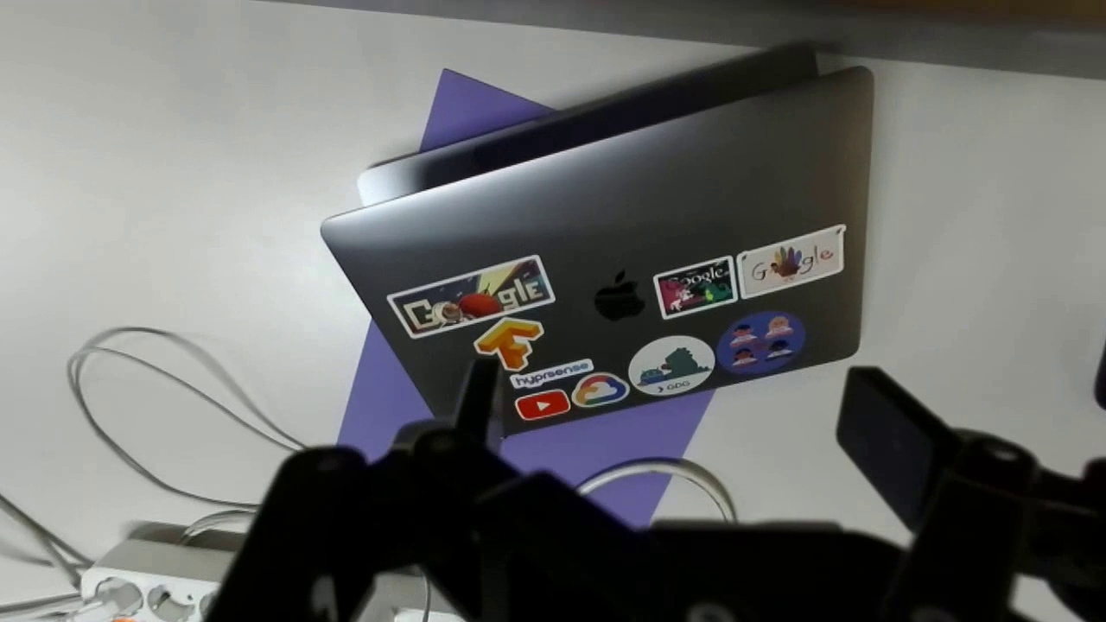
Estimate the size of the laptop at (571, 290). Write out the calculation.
Real span ~ 30.0 cm
Edge pixels: (389, 343), (865, 207)
Apparent span = sqrt((865 - 389)**2 + (343 - 207)**2) = 495 px
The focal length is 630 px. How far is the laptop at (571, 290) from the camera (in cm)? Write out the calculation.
Distance = focal length * real span / apparent span = 630 * 30.0 / 495 = 38.2 cm
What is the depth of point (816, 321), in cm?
42.1
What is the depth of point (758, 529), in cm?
9.7
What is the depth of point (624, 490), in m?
0.50
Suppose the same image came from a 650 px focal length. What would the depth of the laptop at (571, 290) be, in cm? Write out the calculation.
Distance = focal length * real span / apparent span = 650 * 30.0 / 495 = 39.4 cm
